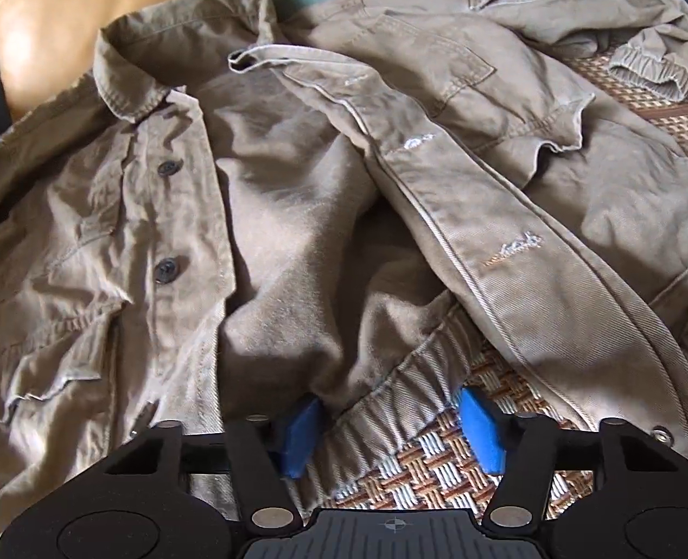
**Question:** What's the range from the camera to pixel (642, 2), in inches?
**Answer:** Roughly 9.6in.

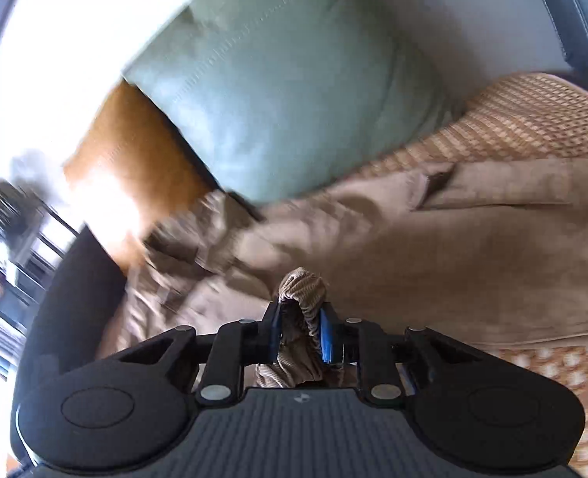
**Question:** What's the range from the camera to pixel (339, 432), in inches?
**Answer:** Roughly 1.8in.

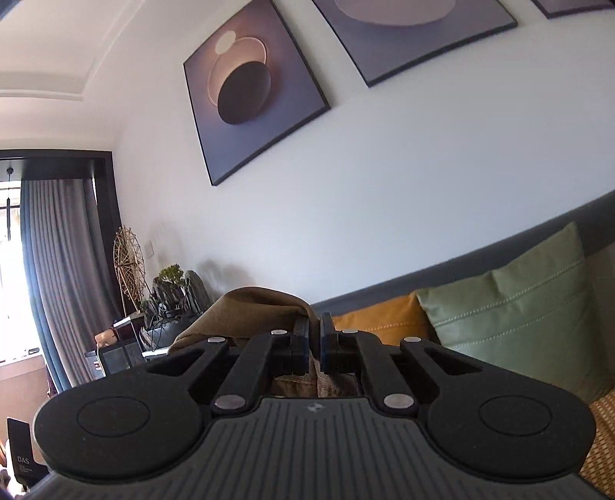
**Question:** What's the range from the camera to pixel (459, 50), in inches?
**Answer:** Roughly 24.4in.

